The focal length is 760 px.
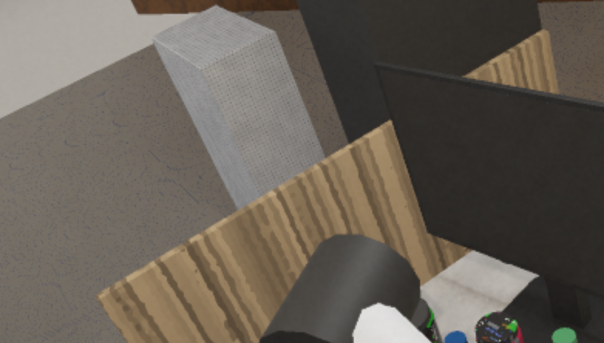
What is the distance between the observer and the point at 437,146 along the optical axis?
109.9 centimetres

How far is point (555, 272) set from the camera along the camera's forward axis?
1052 mm

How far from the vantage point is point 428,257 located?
180.7 cm

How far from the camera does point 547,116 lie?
891 mm

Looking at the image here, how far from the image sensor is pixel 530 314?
116.0 cm

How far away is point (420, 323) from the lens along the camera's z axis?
1070mm

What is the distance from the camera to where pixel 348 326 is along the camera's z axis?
1.843 feet

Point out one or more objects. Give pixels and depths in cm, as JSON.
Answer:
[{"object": "monitor", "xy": [573, 206], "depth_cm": 94.3}]

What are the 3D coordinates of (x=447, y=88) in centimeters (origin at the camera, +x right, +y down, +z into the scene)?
(19.4, -11.1, 100.9)

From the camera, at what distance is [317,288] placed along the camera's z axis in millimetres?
592

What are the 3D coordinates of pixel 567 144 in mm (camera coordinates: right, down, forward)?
(320, -34, 890)
